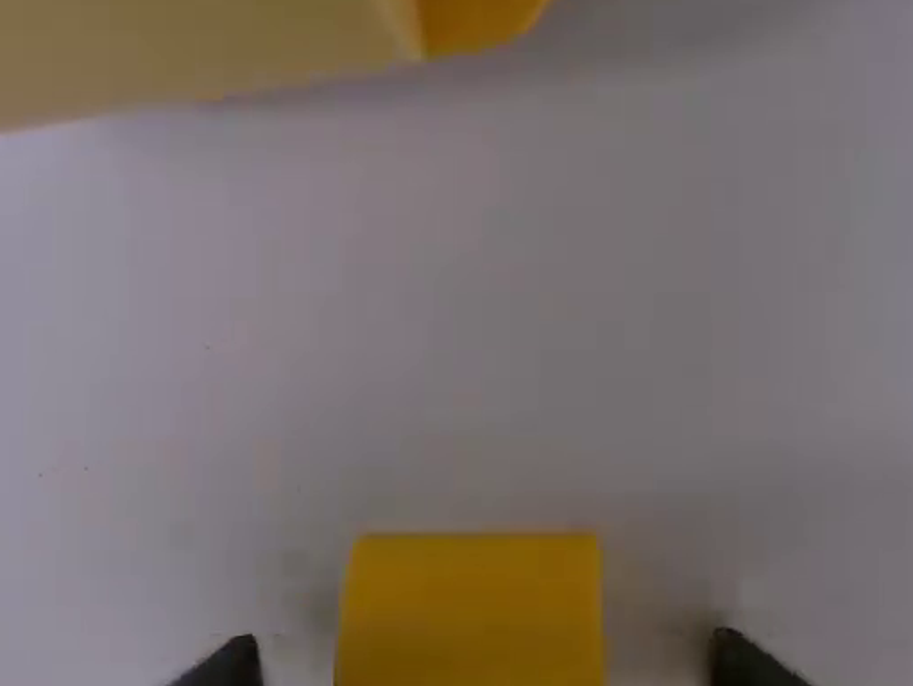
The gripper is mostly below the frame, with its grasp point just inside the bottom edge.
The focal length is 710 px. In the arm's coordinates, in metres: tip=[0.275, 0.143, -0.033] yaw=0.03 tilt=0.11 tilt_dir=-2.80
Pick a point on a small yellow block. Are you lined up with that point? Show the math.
Small yellow block: at (468, 642)
Where the gripper would land: (488, 672)
Gap right in the picture ≈ -0.001 m
Gap up in the picture ≈ 0.016 m
Picture right, in the arm's axes = (cos(yaw), sin(yaw)) = (cos(0.03), sin(0.03)) = (1.000, 0.030)
Picture up, in the arm's axes = (-sin(yaw), cos(yaw)) = (-0.030, 1.000)
Move = gap right · picture right + gap up · picture up = -0.001 · (1.000, 0.030) + 0.016 · (-0.030, 1.000) = (-0.001, 0.016) m
Goal = tip + move = (0.275, 0.143) + (-0.001, 0.016) = (0.274, 0.159) m
Distance to move = √((-0.001)² + 0.016²) = 0.016 m
Lined up (within 0.02 m)? 0.016 < 0.02, so yes
